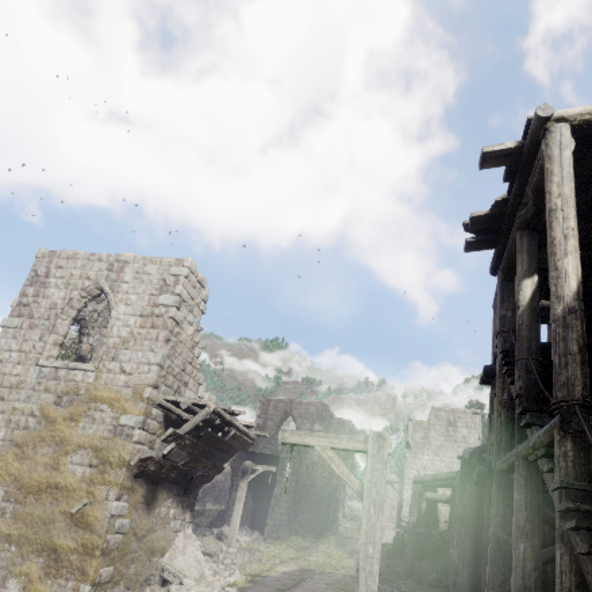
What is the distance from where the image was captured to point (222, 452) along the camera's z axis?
1668 centimetres

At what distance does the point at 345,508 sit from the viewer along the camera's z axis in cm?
4819

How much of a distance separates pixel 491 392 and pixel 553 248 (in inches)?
253

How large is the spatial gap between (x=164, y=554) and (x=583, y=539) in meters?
15.2

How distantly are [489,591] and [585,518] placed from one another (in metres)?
5.27

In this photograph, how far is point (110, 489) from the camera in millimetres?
12602

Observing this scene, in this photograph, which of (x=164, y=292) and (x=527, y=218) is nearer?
(x=527, y=218)

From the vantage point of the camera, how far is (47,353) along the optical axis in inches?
601

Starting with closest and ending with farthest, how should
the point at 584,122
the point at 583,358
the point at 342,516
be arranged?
1. the point at 583,358
2. the point at 584,122
3. the point at 342,516

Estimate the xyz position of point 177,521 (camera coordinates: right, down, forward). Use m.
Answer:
(-4.43, 8.57, 16.10)

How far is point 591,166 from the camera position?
8.28 meters

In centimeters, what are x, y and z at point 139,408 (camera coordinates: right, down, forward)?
(-477, 358, 1367)

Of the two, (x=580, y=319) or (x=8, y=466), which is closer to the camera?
(x=580, y=319)

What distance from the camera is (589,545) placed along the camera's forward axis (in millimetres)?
3497

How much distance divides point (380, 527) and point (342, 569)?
19.2 meters

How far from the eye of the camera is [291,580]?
1754 centimetres

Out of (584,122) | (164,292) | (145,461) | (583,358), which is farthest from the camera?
(164,292)

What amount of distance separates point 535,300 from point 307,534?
29.1m

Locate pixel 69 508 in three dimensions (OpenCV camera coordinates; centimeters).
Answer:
(-641, 614, 1251)

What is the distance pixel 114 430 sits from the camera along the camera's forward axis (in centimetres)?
1350

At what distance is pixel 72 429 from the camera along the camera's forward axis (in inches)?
541

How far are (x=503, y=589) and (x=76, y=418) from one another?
12675 mm

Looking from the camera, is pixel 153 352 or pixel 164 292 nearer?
pixel 153 352
